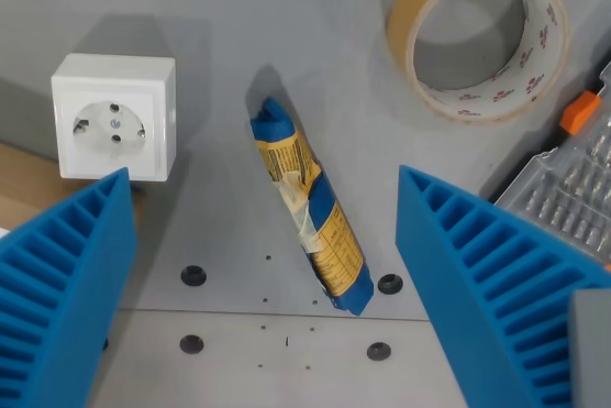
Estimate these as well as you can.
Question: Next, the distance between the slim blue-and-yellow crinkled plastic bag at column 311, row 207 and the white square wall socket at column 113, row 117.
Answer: 13.1 centimetres

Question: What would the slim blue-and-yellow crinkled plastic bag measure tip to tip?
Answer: 15.5 centimetres

